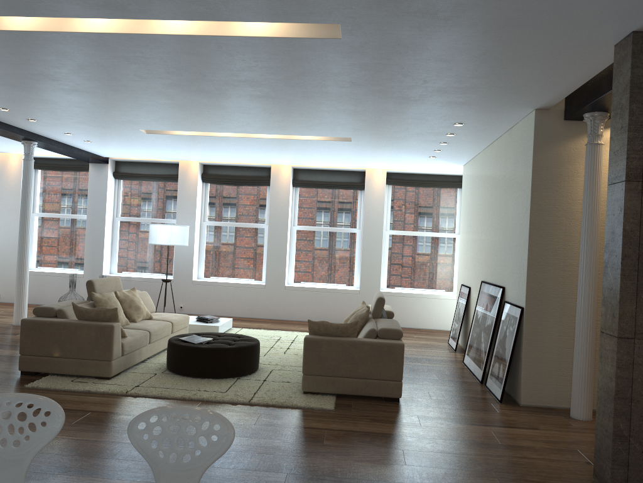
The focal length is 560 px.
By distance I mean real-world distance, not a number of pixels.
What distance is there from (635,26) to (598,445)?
275cm

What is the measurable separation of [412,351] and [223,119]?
169 inches

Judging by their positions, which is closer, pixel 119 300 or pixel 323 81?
pixel 323 81

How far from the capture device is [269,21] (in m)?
3.73

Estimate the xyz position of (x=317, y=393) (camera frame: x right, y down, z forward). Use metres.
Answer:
(-0.04, 1.52, 5.56)

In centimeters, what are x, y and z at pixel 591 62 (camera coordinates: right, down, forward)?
(204, -135, 421)

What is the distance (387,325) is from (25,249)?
20.0 ft

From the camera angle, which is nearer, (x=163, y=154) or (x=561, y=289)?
(x=561, y=289)

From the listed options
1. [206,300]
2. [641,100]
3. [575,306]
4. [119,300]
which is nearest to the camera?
[641,100]

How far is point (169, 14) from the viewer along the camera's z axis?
3.72 m

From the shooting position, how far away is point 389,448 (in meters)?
4.23

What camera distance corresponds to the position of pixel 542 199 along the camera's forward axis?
5.62 metres

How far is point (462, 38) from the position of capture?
3856mm

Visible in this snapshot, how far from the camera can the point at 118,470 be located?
142 inches

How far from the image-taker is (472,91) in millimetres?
5131

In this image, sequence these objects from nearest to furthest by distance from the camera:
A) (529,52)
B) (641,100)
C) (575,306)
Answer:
(641,100), (529,52), (575,306)

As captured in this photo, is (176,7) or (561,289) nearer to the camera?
(176,7)

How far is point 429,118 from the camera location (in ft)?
20.6

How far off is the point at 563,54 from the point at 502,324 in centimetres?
318

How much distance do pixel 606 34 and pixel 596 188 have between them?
1.94 meters

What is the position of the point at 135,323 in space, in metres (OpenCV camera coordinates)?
(-2.36, 1.04, 7.07)

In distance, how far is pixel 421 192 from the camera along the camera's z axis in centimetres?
1102

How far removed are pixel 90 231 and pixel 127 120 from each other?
4617 mm
